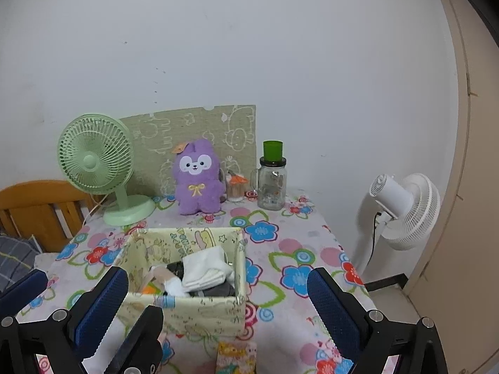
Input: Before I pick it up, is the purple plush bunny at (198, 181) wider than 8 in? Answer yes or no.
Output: no
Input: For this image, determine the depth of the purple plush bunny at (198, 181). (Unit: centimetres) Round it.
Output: 59 cm
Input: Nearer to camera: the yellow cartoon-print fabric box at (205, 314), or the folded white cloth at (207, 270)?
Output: the yellow cartoon-print fabric box
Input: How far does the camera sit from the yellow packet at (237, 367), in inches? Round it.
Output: 9 in
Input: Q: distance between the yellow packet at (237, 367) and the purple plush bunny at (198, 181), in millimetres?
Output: 469 mm
